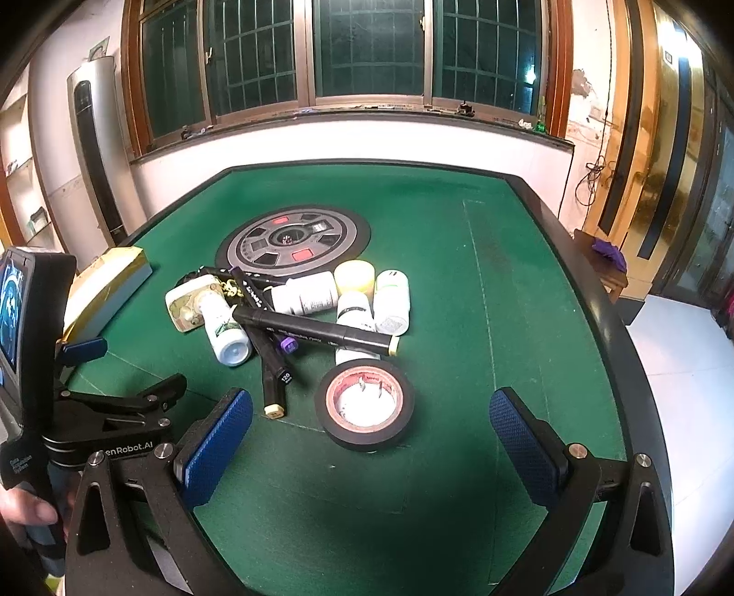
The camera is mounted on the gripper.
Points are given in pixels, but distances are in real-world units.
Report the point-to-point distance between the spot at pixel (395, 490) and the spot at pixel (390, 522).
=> about 2.3 cm
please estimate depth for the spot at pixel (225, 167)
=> about 134.7 cm
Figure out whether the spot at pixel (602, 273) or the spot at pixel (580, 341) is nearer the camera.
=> the spot at pixel (580, 341)
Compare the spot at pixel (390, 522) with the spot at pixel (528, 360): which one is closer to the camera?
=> the spot at pixel (390, 522)
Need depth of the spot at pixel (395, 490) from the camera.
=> about 15.6 cm
